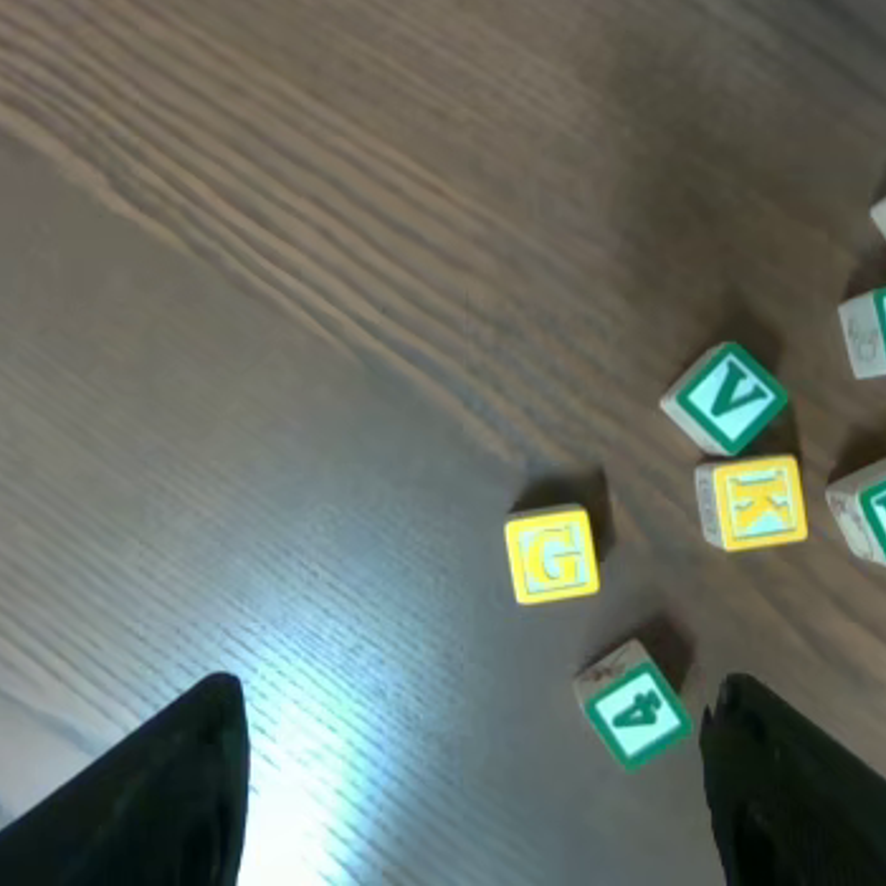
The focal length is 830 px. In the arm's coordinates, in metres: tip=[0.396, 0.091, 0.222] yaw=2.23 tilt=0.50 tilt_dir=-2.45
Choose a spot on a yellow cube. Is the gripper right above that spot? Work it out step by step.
Yellow cube: pixel (550, 532)
Spot straight below the gripper: (474, 540)
Offset right in the picture ≈ 0.028 m
Offset up in the picture ≈ 0.006 m
Picture right, in the arm's axes = (cos(yaw), sin(yaw)) = (cos(2.23), sin(2.23)) = (-0.612, 0.790)
Picture up, in the arm's axes = (-sin(yaw), cos(yaw)) = (-0.790, -0.612)
Move = offset right * picture right + offset up * picture up = 0.028 * (-0.612, 0.790) + 0.006 * (-0.790, -0.612) = (-0.022, 0.018) m
Goal = tip + move = (0.396, 0.091) + (-0.022, 0.018) = (0.374, 0.109) m
Distance to move = sqrt((-0.022)^2 + 0.018^2) = 0.028 m
Lined up (within 0.02 m)? 0.028 >= 0.02, so no
